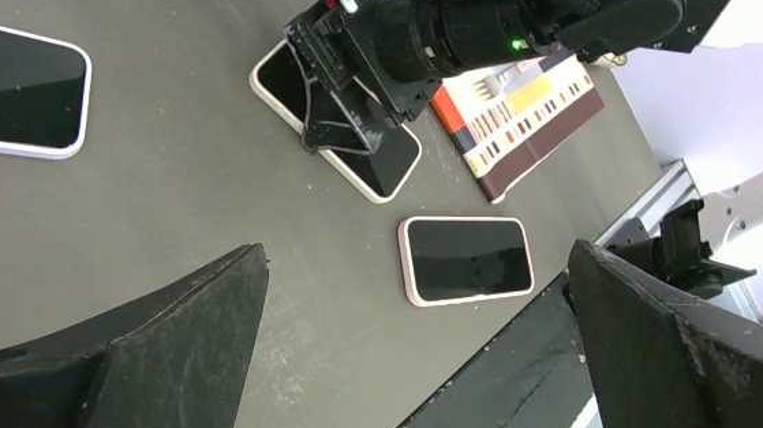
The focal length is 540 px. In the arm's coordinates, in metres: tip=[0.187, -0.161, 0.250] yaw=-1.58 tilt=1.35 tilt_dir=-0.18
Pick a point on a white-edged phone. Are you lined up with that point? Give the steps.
White-edged phone: at (27, 78)
Where the gripper would land if lowered straight down: (186, 347)
Gap right in the picture ~ -0.119 m
Gap up in the picture ~ 0.140 m
Picture right, in the arm's axes = (cos(yaw), sin(yaw)) = (cos(-1.58), sin(-1.58)) = (-0.009, -1.000)
Picture up, in the arm's axes = (-sin(yaw), cos(yaw)) = (1.000, -0.009)
Move = gap right * picture right + gap up * picture up = -0.119 * (-0.009, -1.000) + 0.140 * (1.000, -0.009) = (0.141, 0.118) m
Target = tip + move = (0.187, -0.161) + (0.141, 0.118) = (0.328, -0.043) m
Distance to move = sqrt(0.141**2 + 0.118**2) = 0.184 m
Lined up (within 0.02 m)? 0.184 >= 0.02, so no
